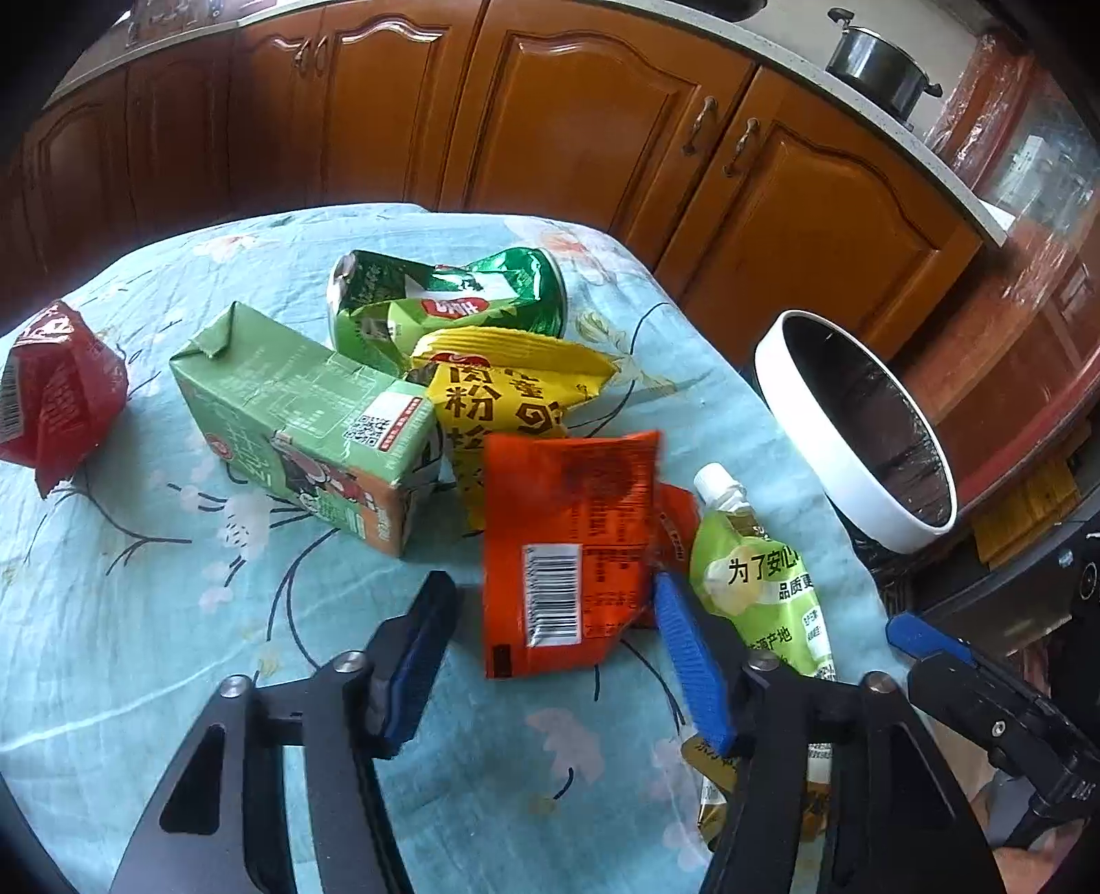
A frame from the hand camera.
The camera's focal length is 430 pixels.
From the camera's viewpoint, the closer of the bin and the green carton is the green carton.
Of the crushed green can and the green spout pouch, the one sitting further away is the crushed green can.
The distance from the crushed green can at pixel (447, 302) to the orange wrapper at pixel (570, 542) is 3.7 inches.
